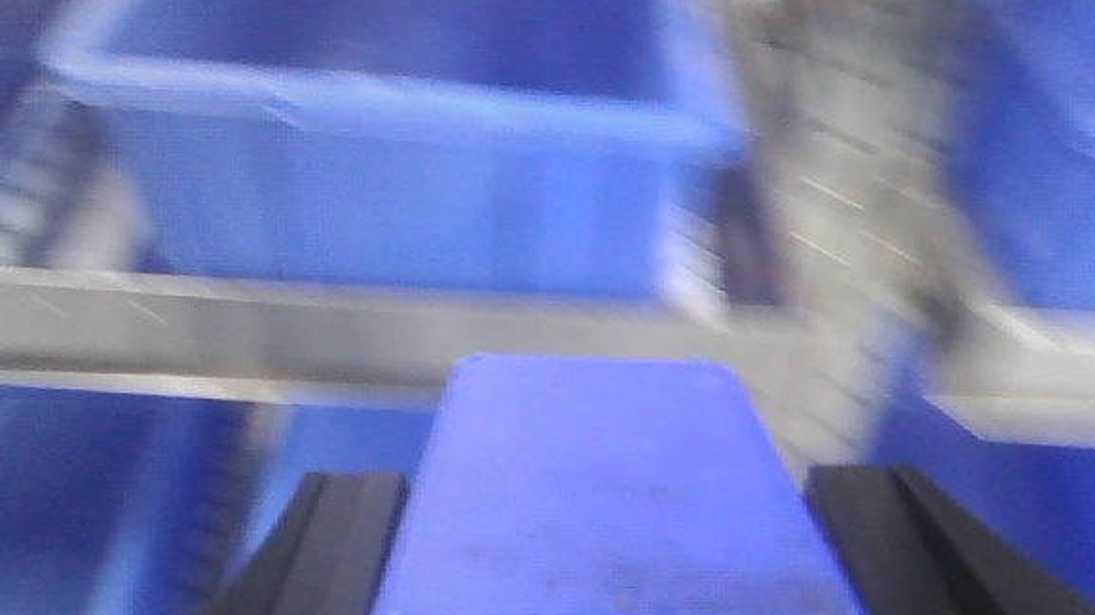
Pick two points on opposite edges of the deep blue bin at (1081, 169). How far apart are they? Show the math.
Actual size ≈ 15.4 cm
Edge pixels: (1079, 308), (1084, 74)
Size in pixels = sqrt((1084 - 1079)^2 + (308 - 74)^2) = 234 px
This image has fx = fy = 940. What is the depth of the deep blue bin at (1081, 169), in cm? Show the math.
Depth = focal length * actual size / size in pixels = 940 * 15.4 / 234 = 61.9 cm
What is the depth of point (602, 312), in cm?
59.9
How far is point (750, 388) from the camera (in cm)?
61.8
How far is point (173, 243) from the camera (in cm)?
56.8
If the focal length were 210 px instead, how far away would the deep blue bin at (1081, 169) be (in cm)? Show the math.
Depth = focal length * actual size / size in pixels = 210 * 15.4 / 234 = 13.8 cm
